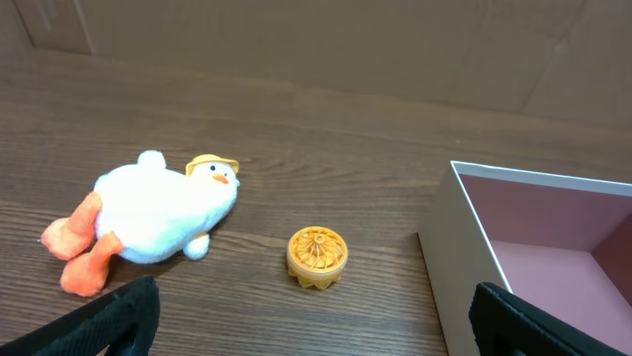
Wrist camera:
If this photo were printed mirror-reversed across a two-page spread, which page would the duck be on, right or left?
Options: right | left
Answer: right
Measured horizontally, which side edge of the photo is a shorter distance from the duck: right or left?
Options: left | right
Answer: left
